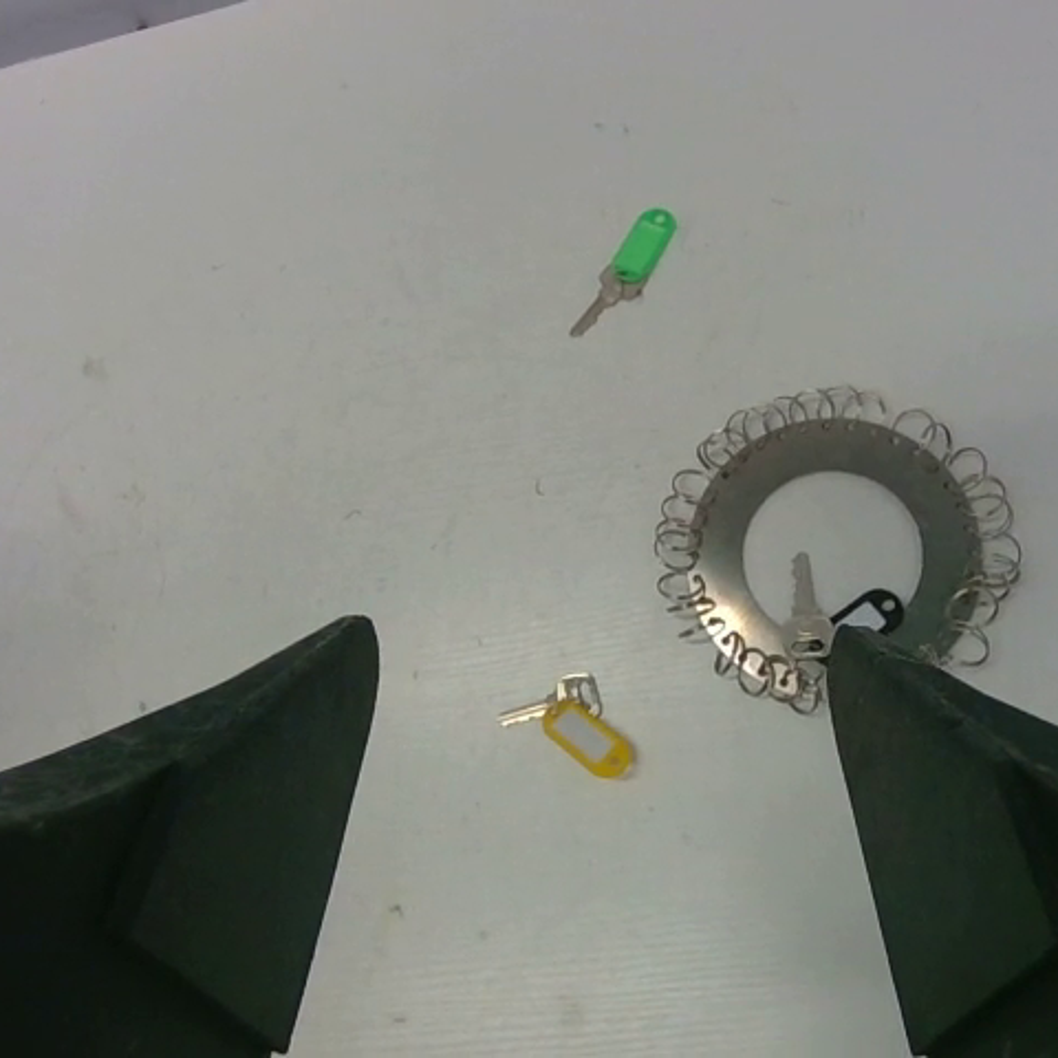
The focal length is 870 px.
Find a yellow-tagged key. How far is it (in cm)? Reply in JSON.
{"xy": [607, 754], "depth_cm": 41.3}
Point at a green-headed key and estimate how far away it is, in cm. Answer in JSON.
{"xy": [635, 258], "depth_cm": 48.0}
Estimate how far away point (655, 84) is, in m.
0.511
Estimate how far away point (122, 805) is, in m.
0.071
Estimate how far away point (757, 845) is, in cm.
40.1
